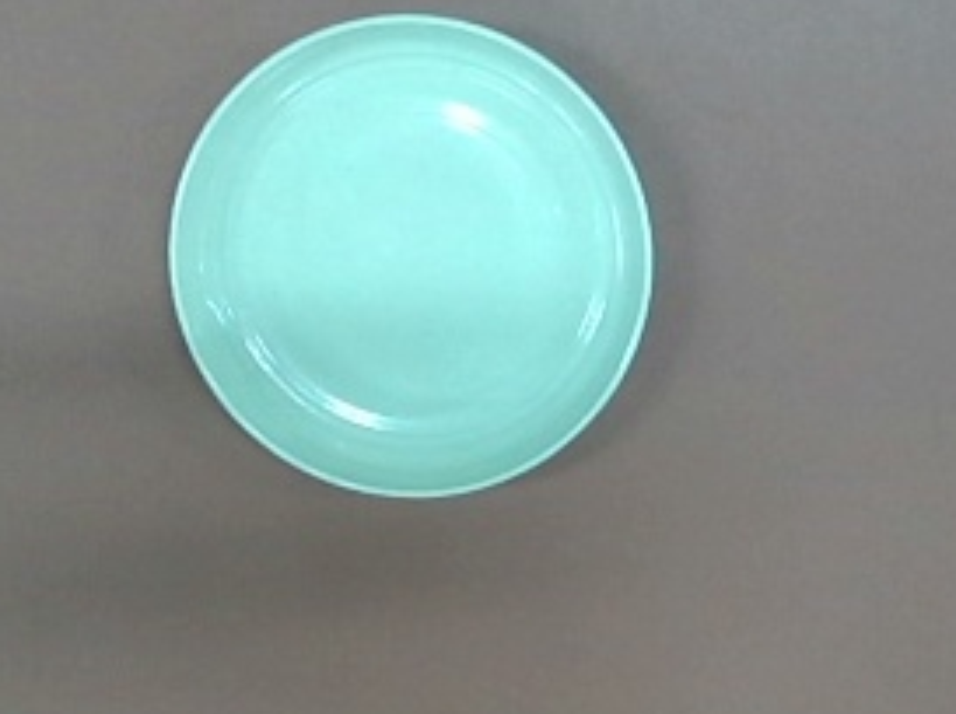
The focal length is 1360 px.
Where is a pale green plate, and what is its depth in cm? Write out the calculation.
Position in the image: (411, 260)
Edge pixels: (169, 257), (653, 257)
Apparent size = 653 − 169 = 484 px
Real size ≈ 19.9 cm
Depth = focal length × real size ÷ apparent size = 1360 × 19.9 ÷ 484 = 55.9 cm
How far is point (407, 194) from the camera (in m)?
0.570
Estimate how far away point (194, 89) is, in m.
0.569
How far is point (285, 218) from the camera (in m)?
0.573
